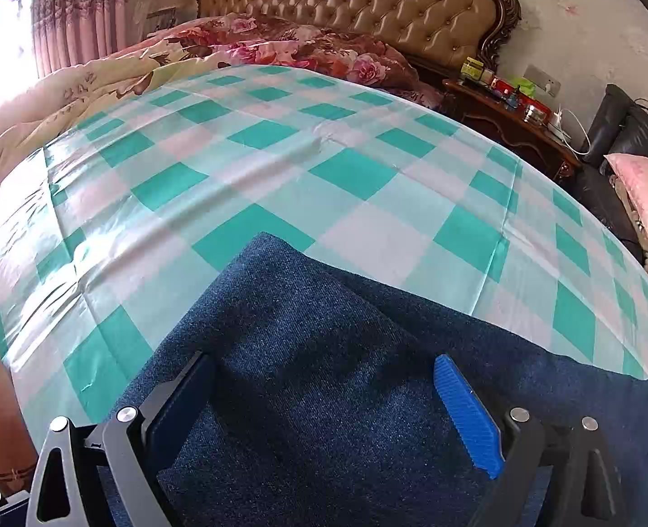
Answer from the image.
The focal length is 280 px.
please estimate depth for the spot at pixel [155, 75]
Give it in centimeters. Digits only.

44.1

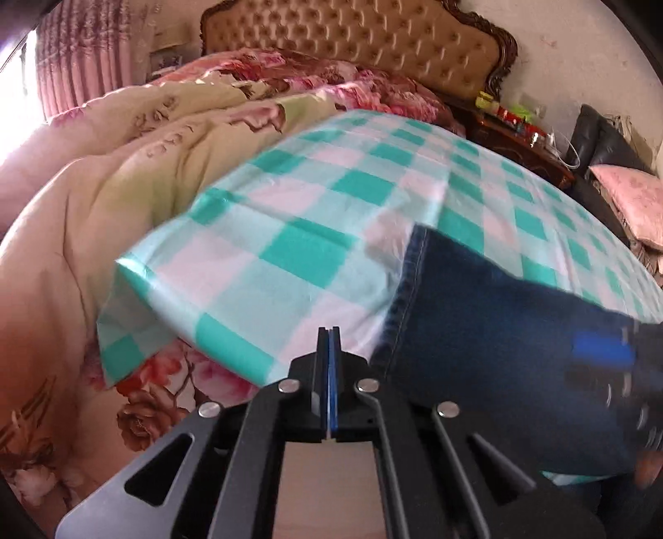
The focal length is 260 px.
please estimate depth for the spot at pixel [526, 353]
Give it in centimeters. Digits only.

14.8

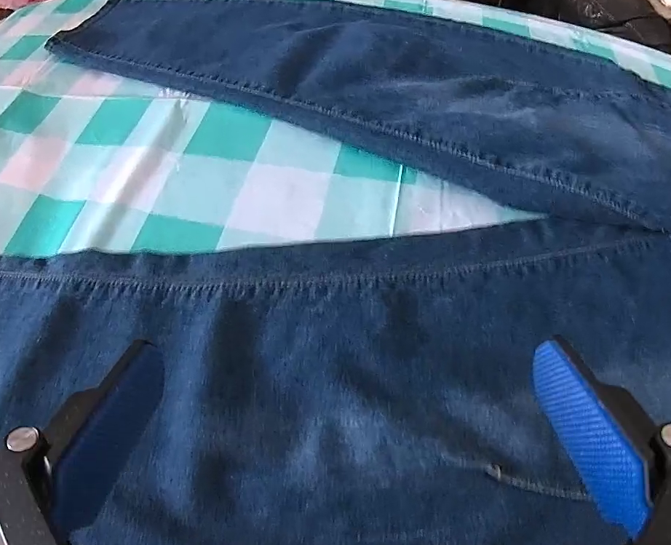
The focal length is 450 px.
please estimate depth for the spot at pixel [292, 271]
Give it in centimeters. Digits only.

24.6

